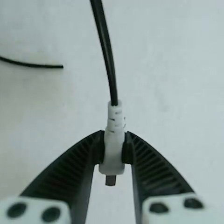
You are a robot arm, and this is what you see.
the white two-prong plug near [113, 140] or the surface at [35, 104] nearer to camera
the white two-prong plug near [113, 140]
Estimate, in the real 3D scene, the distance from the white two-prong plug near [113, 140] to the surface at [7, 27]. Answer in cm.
approximately 15.7 centimetres
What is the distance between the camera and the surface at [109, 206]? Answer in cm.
approximately 21.9 centimetres
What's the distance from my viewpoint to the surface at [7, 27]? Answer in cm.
approximately 19.9 centimetres
